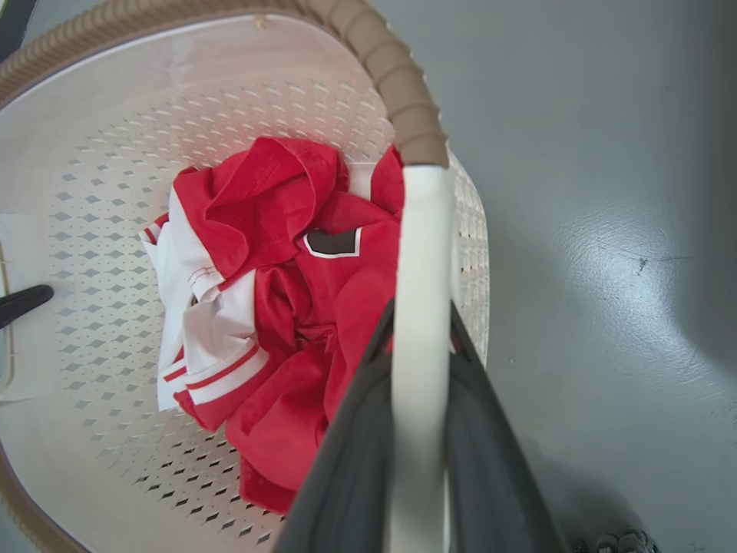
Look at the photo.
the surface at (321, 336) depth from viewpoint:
0.239 metres.
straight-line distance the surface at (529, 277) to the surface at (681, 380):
0.100 metres.
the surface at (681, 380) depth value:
0.189 metres.
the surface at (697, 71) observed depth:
0.180 metres.
